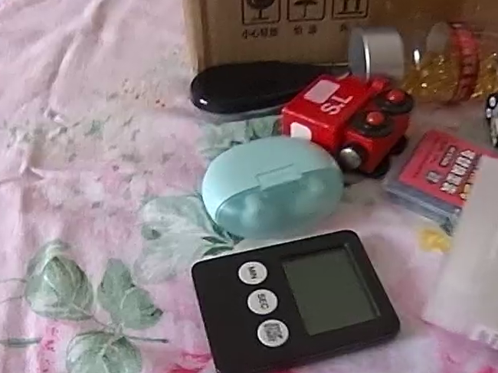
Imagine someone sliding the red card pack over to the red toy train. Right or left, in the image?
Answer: left
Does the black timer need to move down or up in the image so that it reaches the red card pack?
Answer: up
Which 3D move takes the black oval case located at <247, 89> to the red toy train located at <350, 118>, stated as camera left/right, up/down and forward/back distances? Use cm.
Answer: 5.1 right; 2.4 down; 3.3 back
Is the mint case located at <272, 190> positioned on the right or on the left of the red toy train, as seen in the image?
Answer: left
